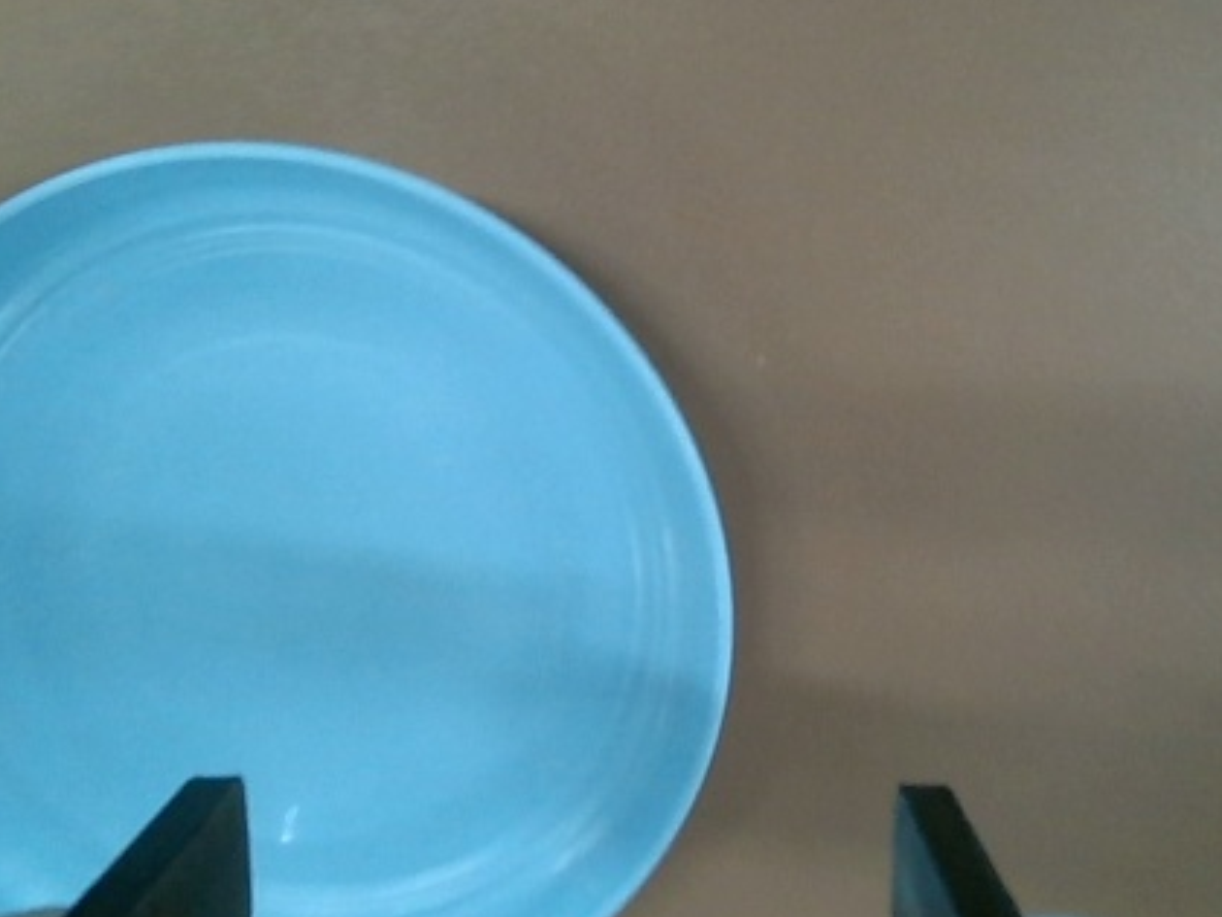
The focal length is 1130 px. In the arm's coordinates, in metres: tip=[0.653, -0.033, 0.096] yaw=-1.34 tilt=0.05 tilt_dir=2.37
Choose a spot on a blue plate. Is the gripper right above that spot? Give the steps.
Blue plate: pixel (237, 458)
Spot straight below the gripper: (619, 618)
Error right in the image ~ -0.085 m
Error up in the image ~ 0.034 m
Image right, in the arm's axes = (cos(yaw), sin(yaw)) = (cos(-1.34), sin(-1.34)) = (0.229, -0.973)
Image up, in the arm's axes = (-sin(yaw), cos(yaw)) = (0.973, 0.229)
Move = error right * image right + error up * image up = -0.085 * (0.229, -0.973) + 0.034 * (0.973, 0.229) = (0.014, 0.090) m
Target = tip + move = (0.653, -0.033) + (0.014, 0.090) = (0.667, 0.057) m
Distance to move = sqrt(0.014**2 + 0.090**2) = 0.091 m
Lined up (within 0.02 m)? 0.091 >= 0.02, so no
